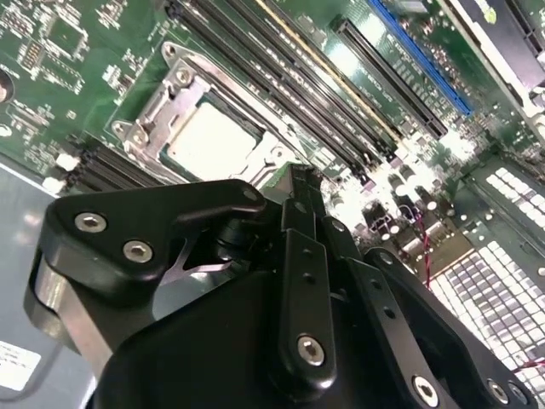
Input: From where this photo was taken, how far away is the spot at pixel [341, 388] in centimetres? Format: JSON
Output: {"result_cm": 6.5}
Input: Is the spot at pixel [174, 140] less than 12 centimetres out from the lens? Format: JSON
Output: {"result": false}
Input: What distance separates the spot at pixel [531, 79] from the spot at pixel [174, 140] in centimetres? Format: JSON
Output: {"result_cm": 17.1}
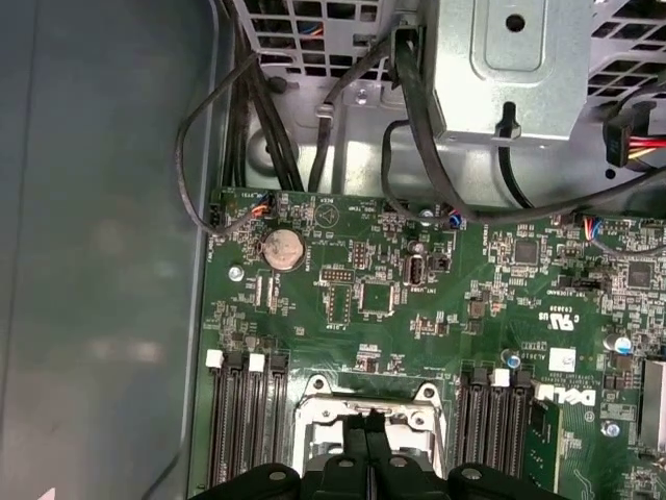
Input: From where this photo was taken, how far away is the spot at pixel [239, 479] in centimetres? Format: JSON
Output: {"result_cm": 9.6}
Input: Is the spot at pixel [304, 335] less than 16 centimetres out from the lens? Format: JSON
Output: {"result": false}
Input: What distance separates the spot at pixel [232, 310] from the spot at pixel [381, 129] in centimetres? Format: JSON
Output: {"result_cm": 12.5}
